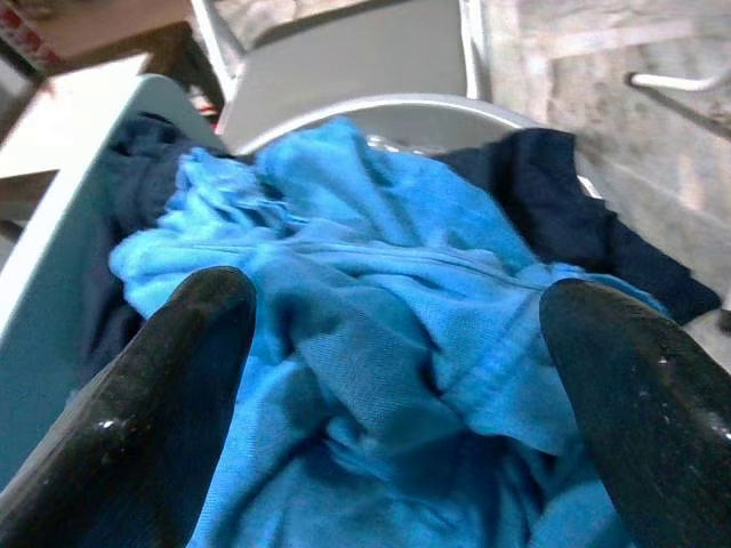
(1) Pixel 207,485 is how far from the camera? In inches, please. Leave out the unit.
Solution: 3.0
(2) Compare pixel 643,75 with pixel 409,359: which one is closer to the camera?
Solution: pixel 409,359
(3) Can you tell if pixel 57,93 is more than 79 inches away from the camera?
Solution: nope
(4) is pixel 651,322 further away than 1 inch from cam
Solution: yep
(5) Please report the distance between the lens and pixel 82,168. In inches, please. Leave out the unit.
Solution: 12.9
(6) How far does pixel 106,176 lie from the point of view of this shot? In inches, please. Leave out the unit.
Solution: 13.0
